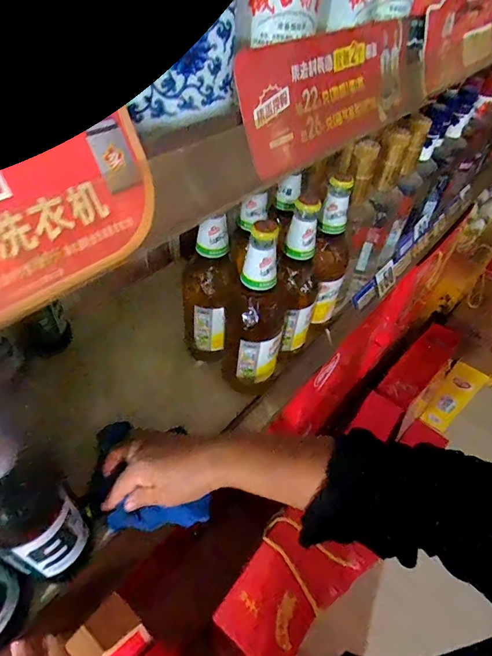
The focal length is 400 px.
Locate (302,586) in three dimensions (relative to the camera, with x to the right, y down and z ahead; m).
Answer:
(0.089, 0.408, 0.639)

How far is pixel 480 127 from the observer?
2.732ft

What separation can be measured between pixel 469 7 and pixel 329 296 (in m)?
0.337

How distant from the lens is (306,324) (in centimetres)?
54.7

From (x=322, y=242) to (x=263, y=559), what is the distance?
510 millimetres

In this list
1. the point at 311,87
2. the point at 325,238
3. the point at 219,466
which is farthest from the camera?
the point at 325,238

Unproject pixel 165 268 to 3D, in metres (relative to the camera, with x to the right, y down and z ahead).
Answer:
(-0.111, -0.083, 0.561)

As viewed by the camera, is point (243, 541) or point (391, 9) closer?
point (391, 9)

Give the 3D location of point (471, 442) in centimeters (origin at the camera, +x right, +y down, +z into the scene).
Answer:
(89.9, 45.6, 161.3)

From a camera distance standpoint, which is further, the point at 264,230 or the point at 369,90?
the point at 264,230

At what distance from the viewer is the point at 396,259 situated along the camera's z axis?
74.2 centimetres

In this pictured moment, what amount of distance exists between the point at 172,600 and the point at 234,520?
0.144 meters

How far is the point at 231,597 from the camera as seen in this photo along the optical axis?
2.068ft

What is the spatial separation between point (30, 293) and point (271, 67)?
18.3 cm

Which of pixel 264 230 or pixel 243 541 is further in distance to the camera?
pixel 243 541

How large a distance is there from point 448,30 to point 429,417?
4.649 ft

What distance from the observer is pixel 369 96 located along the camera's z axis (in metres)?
0.306

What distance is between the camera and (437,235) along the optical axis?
914 millimetres

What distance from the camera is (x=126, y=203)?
0.179m

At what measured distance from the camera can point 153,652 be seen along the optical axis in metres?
0.574

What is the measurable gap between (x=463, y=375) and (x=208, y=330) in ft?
3.880

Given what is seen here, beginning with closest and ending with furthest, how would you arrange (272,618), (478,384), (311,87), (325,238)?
1. (311,87)
2. (325,238)
3. (272,618)
4. (478,384)

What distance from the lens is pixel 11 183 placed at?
148mm
